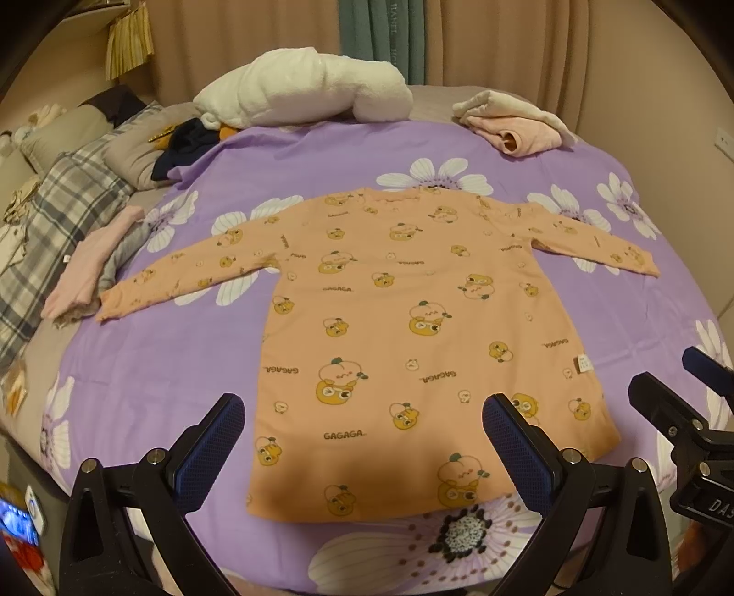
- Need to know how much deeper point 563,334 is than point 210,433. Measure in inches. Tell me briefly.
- Around 7.4 inches deeper.
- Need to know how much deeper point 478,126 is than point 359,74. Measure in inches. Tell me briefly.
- Around 4.6 inches deeper.
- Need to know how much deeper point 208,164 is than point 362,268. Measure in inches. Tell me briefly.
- Around 6.9 inches deeper.
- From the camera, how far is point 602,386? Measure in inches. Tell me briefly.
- 8.9 inches.
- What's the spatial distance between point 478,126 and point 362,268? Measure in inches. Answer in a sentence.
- That's roughly 20.8 inches.
